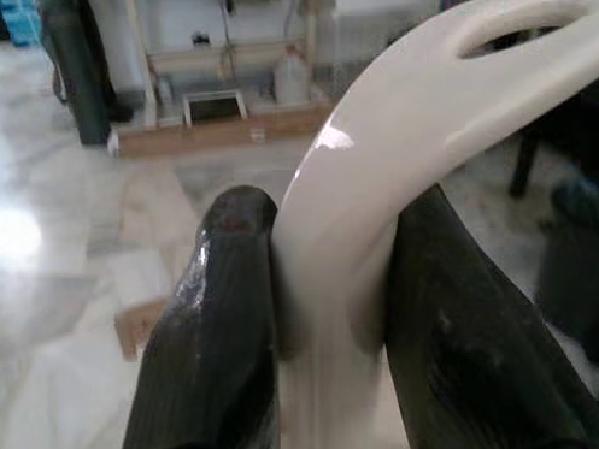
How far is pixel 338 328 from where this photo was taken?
77mm

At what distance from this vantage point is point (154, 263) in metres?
1.26

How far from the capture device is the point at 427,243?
0.07m

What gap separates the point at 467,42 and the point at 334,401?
0.208 feet

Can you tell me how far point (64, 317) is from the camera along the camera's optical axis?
3.608ft

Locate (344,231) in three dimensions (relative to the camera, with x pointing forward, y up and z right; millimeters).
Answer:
(66, -1, 6)

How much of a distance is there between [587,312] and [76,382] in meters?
1.01

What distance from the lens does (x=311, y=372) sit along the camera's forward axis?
0.278ft

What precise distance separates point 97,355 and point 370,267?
1.07m

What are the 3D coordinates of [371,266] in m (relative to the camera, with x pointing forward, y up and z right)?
(0.071, -0.006, 0.010)

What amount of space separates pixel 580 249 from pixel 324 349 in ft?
3.24

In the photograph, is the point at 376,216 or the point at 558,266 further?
the point at 558,266

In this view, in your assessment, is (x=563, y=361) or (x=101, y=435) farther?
(x=101, y=435)

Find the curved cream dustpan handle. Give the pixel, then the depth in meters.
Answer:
(369, 214), 0.065 meters

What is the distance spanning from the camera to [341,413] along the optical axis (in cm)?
9.2

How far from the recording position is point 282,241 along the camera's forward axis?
0.07 meters

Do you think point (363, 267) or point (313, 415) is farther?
point (313, 415)

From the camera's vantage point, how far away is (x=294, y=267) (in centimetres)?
7.2
